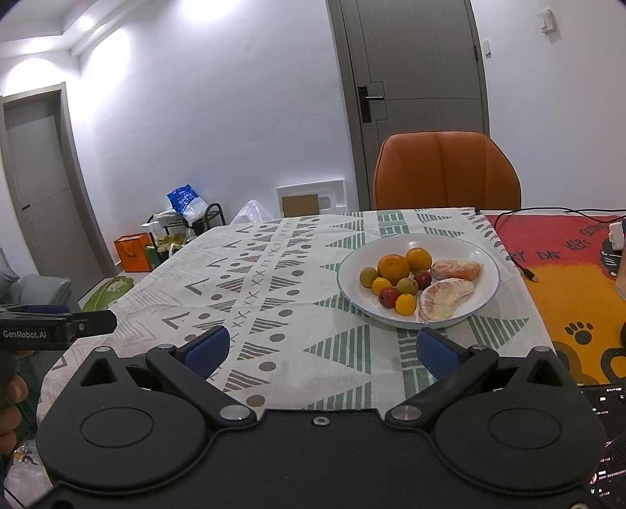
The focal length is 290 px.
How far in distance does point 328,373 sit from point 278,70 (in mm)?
1855

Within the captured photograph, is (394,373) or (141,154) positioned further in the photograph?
(141,154)

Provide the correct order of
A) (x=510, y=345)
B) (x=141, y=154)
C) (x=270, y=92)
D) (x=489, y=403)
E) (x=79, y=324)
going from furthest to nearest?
1. (x=141, y=154)
2. (x=270, y=92)
3. (x=510, y=345)
4. (x=79, y=324)
5. (x=489, y=403)

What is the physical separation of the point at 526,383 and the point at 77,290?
3.124 meters

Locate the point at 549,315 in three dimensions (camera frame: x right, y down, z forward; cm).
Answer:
(28.5, 7.2, 27.7)

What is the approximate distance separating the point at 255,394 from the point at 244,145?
187.6 cm

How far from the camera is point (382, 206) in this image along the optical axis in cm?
80.3

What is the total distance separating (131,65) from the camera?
160.8cm

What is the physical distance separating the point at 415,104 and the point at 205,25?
61.21 inches

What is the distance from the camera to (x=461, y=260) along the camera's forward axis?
0.369 metres

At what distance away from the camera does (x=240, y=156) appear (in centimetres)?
188.1

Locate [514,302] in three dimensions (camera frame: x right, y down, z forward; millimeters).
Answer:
(240, 54, 303)

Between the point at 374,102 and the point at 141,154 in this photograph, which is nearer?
the point at 374,102

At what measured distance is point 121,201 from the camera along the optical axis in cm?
223.2

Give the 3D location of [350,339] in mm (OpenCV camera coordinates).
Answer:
(33, 90, 315)

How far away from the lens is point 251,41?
1480 millimetres

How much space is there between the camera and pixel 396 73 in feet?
4.788

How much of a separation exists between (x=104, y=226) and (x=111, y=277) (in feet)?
1.698

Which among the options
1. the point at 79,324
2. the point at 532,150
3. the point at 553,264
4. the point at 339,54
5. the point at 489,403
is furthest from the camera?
the point at 339,54

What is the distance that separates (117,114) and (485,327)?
280.9 cm

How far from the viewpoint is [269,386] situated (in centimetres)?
27.0

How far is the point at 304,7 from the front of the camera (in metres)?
1.326

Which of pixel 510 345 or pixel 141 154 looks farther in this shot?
pixel 141 154
